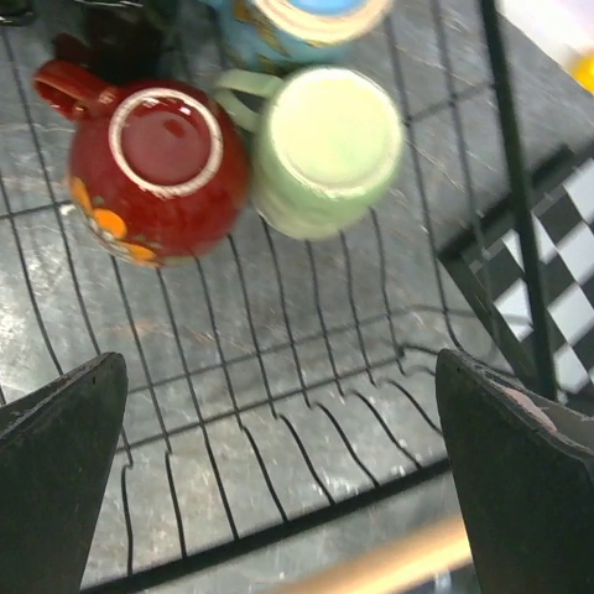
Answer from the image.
hand lined up w/ the teal-green mug at [326, 124] to within 0.02 metres?
Answer:
no
Determine if the end effector, advanced 0.08 metres along its pointing direction, would still be short of the teal-green mug at [326, 124].
Answer:
yes
